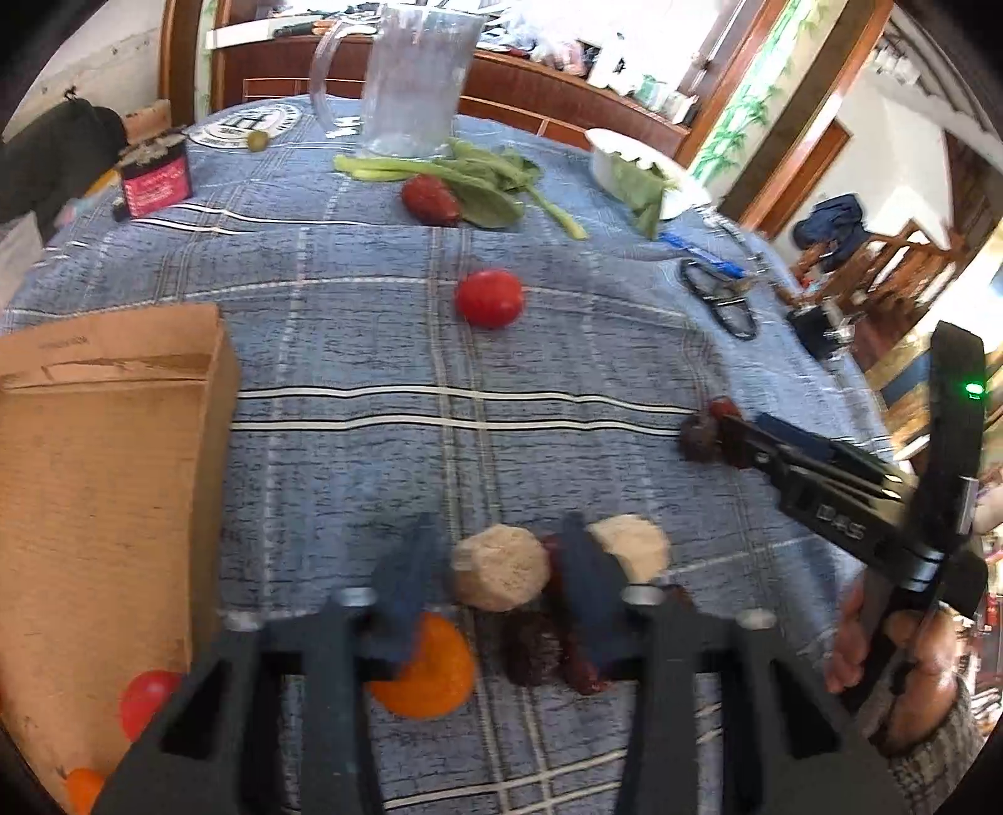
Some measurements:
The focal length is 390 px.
Prompt: Does the red fruit at (489, 298) measure less than 0.06 m from side to side? Yes or no?
Response: Yes.

Prompt: If I'm looking through this camera, how far away is the red fruit at (489, 298)?
Response: Somewhere near 0.17 m.

